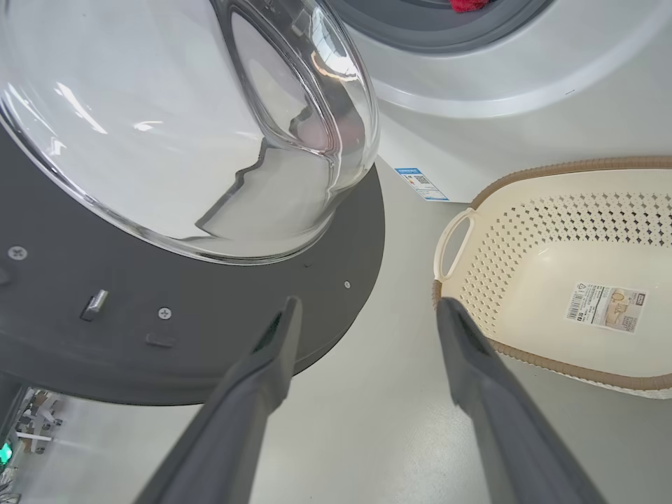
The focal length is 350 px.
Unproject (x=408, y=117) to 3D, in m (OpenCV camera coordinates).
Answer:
(0.100, -0.188, 0.475)

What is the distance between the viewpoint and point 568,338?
40.9cm

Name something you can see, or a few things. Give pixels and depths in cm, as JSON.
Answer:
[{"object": "small blue sticker", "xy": [422, 183], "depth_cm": 65.1}]

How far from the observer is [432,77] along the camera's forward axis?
40.5 centimetres

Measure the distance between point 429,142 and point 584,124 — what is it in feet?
0.705

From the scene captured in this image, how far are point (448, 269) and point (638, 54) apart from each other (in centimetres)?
28.4

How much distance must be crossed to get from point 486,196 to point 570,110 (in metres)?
0.150

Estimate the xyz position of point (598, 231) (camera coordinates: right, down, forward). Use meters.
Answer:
(0.334, -0.026, 0.417)

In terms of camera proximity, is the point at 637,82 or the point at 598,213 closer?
the point at 637,82

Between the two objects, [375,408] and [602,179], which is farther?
[375,408]

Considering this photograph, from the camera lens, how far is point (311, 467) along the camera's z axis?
0.617m

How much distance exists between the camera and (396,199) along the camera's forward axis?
0.834 metres

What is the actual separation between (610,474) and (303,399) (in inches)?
21.14

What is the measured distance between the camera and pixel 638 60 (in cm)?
24.1

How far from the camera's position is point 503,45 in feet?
1.036

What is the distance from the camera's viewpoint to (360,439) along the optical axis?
0.568 metres

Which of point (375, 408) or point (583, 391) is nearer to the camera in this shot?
point (583, 391)

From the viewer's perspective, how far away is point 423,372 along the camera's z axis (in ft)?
1.794
